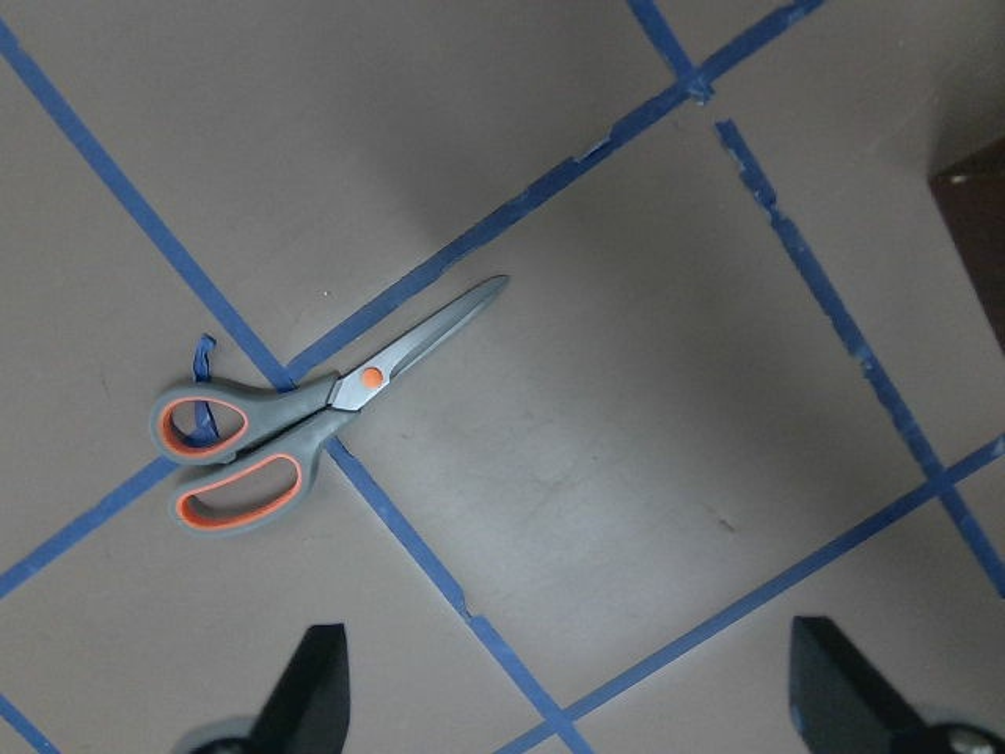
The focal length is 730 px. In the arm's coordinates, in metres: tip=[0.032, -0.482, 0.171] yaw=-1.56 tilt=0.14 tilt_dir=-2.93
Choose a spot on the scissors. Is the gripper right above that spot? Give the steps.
Scissors: pixel (280, 431)
Going straight down, the gripper lands at: (522, 413)
Error right in the image ~ -0.109 m
Error up in the image ~ -0.005 m
Image right, in the arm's axes = (cos(yaw), sin(yaw)) = (cos(-1.56), sin(-1.56)) = (0.011, -1.000)
Image up, in the arm's axes = (-sin(yaw), cos(yaw)) = (1.000, 0.011)
Move = error right * image right + error up * image up = -0.109 * (0.011, -1.000) + (-0.005) * (1.000, 0.011) = (-0.006, 0.109) m
New position = tip + move = (0.032, -0.482) + (-0.006, 0.109) = (0.026, -0.373) m
Distance to move = sqrt((-0.006)**2 + 0.109**2) = 0.109 m
Lined up (within 0.02 m)? 0.109 >= 0.02, so no
